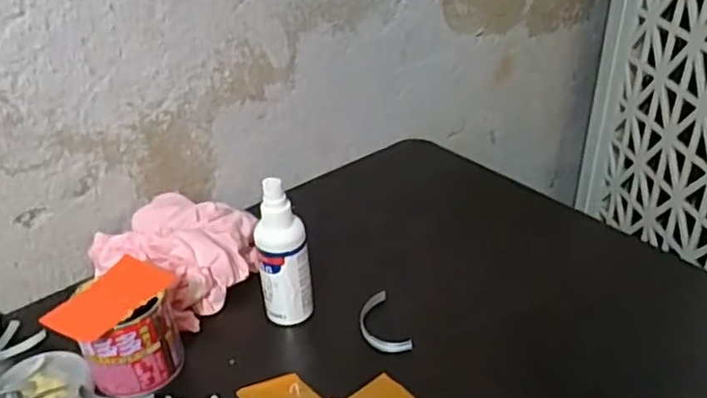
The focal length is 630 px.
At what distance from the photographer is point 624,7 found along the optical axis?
84.6 cm

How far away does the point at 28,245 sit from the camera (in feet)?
1.850

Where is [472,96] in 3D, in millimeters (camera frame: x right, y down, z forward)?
(169, -143, 889)

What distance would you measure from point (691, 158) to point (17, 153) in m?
0.700

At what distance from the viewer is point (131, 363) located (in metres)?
0.461

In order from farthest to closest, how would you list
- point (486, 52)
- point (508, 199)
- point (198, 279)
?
1. point (486, 52)
2. point (508, 199)
3. point (198, 279)

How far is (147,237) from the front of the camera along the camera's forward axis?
0.546 metres

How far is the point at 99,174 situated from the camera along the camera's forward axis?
1.902ft

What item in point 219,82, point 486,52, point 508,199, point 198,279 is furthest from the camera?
point 486,52

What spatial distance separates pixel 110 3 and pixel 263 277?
0.248 metres

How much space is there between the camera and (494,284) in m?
0.770

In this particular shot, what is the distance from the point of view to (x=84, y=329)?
443mm

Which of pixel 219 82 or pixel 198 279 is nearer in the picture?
pixel 198 279

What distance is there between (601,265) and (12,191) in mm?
565

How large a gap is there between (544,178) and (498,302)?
38.6 cm

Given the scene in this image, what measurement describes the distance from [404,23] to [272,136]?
0.690 ft

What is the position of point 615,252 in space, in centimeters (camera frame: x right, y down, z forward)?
(28.2, 5.7, 65.7)

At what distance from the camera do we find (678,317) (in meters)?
0.595

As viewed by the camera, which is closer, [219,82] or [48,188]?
[48,188]

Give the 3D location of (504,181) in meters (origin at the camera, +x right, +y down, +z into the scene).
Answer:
(0.179, -0.021, 0.736)

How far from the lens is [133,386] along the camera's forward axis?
47.5 centimetres

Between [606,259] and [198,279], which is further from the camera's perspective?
[606,259]

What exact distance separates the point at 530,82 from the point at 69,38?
0.659m
